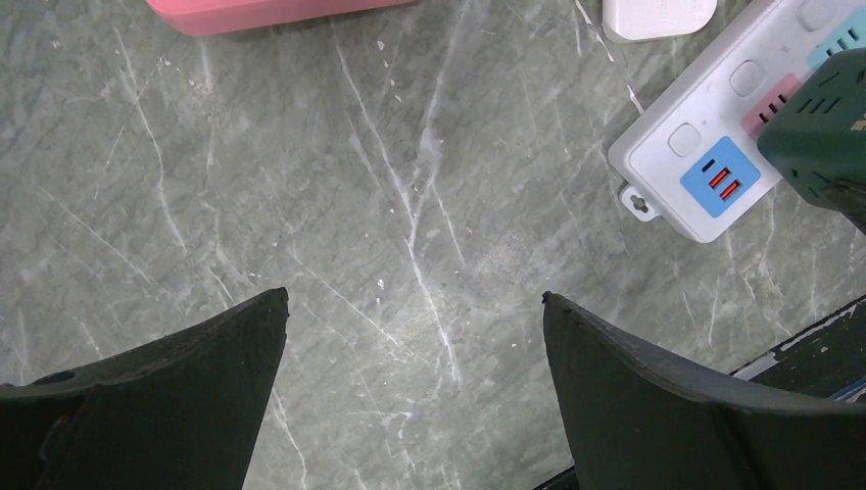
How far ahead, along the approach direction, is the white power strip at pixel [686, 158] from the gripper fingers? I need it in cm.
11.0 centimetres
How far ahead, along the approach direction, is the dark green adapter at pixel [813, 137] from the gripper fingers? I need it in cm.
6.9 centimetres
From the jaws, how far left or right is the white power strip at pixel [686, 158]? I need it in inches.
right by 5.7 inches
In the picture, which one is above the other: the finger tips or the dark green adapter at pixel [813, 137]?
the dark green adapter at pixel [813, 137]
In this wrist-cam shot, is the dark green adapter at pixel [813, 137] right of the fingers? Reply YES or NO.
YES
